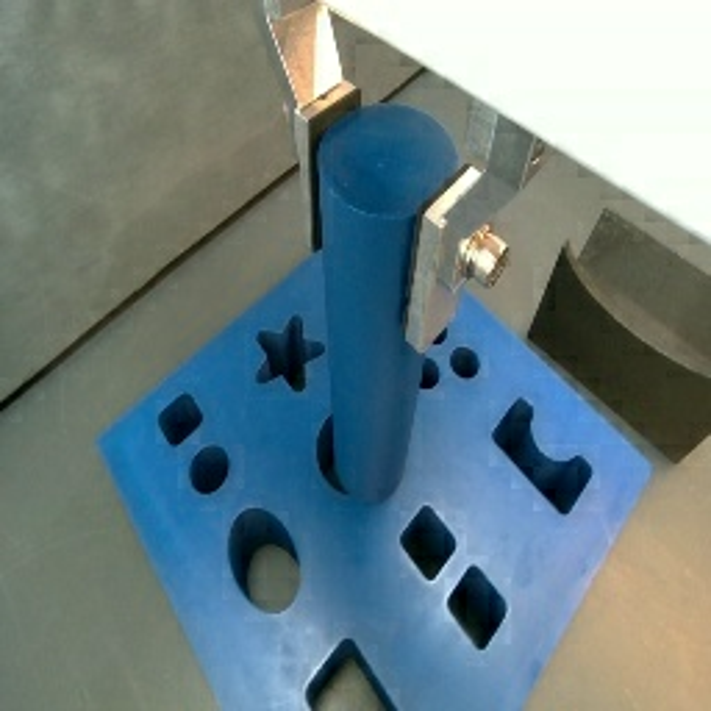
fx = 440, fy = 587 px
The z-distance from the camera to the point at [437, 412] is 257 millimeters.
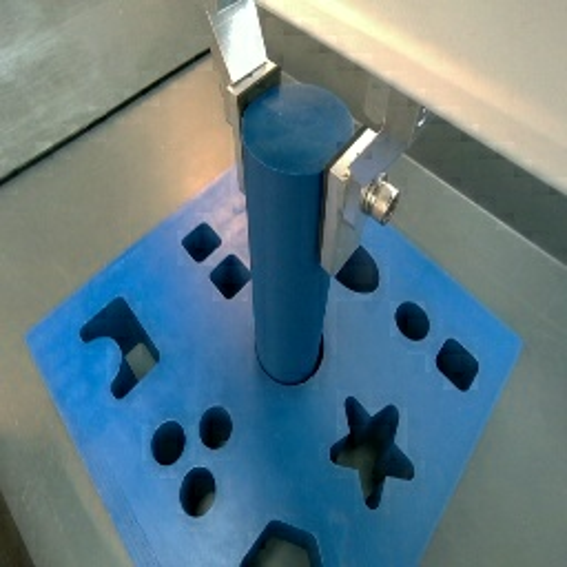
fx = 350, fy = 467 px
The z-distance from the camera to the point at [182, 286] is 233 millimeters.
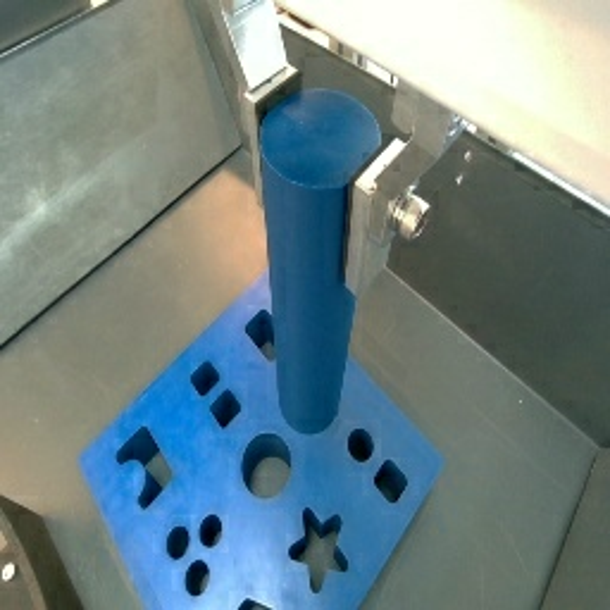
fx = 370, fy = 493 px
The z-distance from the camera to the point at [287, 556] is 284 millimeters.
